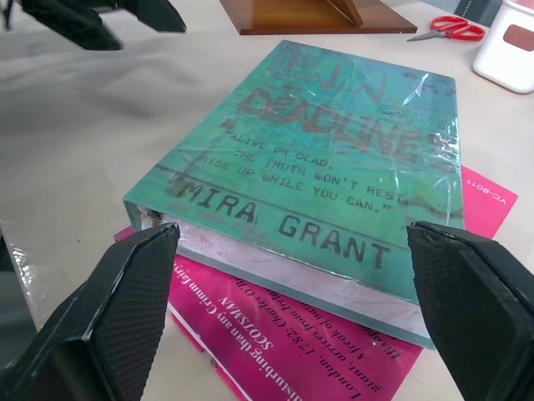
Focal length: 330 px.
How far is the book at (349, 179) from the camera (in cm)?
18.3
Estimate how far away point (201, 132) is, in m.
0.198
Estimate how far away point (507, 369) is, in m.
0.057
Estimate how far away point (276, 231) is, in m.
0.151
